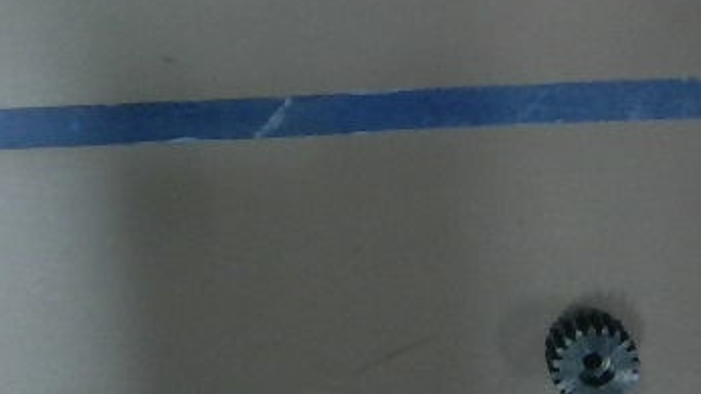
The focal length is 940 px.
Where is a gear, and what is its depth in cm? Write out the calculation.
Position in the image: (594, 364)
Opposite edges: (552, 376), (630, 337)
Span in pixels = √((630 - 552)² + (376 - 337)²) = 87 px
Actual span ≈ 2.2 cm
Distance = focal length × actual span / span in pixels = 940 × 2.2 / 87 = 23.8 cm
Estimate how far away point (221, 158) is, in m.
0.228
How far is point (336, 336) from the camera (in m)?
0.237
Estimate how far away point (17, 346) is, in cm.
23.7
